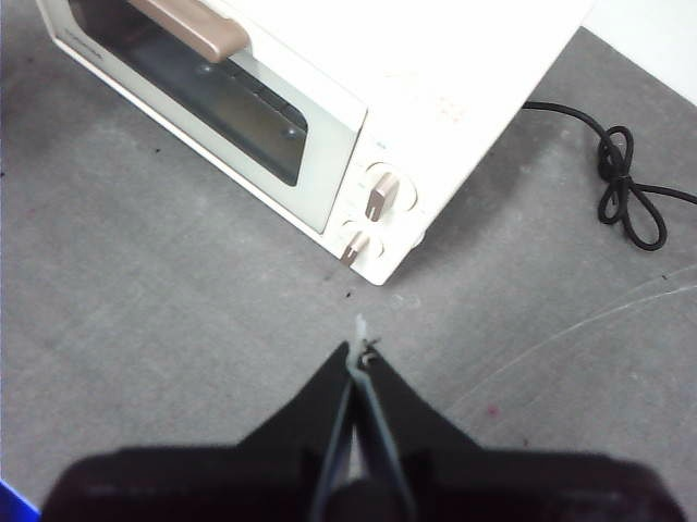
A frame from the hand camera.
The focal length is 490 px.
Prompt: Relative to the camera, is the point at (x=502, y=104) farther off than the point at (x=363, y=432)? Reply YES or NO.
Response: YES.

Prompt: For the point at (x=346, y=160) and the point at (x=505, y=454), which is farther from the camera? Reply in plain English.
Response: I'd go with the point at (x=346, y=160).

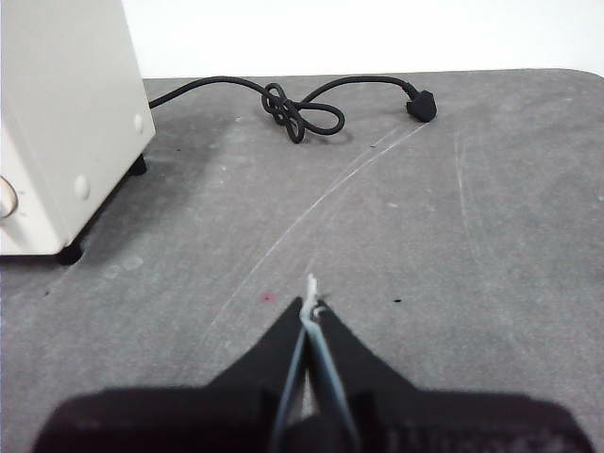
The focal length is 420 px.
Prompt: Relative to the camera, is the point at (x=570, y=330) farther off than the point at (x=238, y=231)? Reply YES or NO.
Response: NO.

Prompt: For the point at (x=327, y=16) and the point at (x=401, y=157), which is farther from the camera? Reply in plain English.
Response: I'd go with the point at (x=327, y=16).

